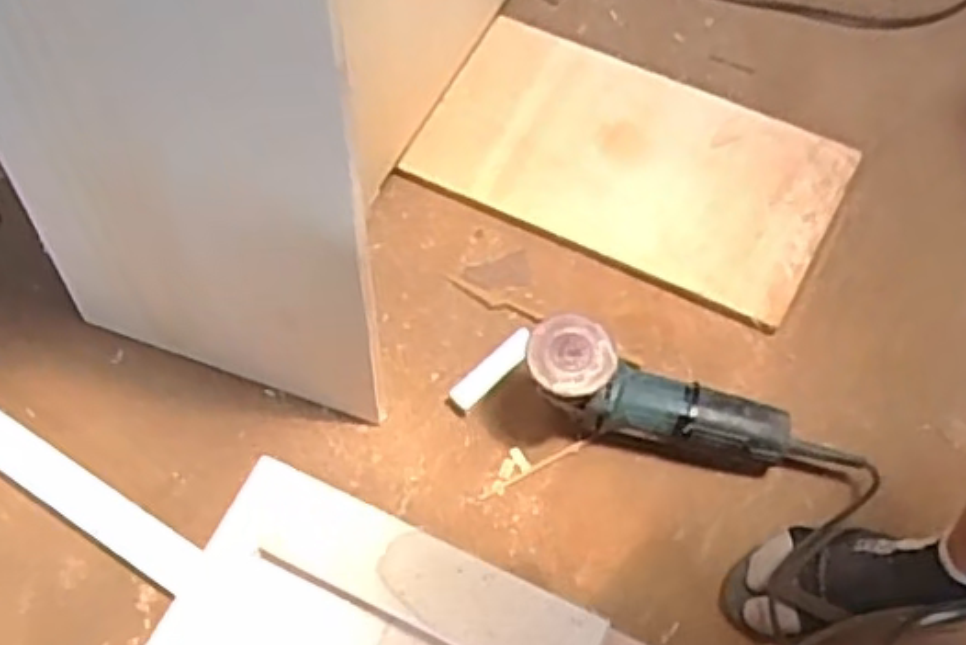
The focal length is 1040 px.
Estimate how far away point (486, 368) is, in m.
1.055
